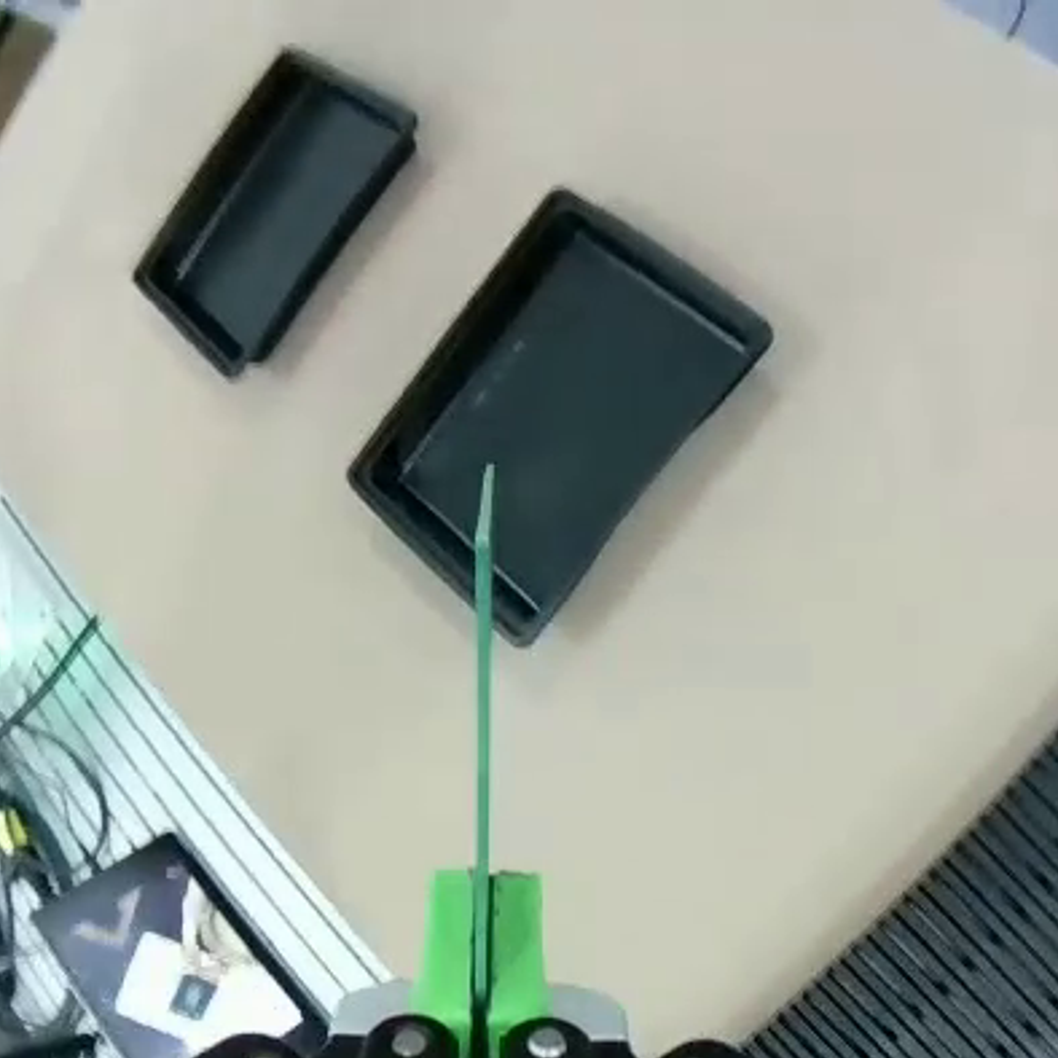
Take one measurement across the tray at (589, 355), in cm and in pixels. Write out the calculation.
Actual size ≈ 19.1 cm
Edges: (428, 559), (671, 255)
Apparent size = √((671 - 428)² + (559 - 255)²) = 389 px
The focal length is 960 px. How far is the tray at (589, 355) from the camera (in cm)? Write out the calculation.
Depth = focal length · actual size / apparent size = 960 · 19.1 / 389 = 47.1 cm
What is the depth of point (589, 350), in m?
0.460
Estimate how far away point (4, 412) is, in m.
0.710
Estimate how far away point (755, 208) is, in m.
0.415
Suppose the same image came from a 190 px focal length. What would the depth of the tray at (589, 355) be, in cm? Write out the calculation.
Depth = focal length · actual size / apparent size = 190 · 19.1 / 389 = 9.3 cm
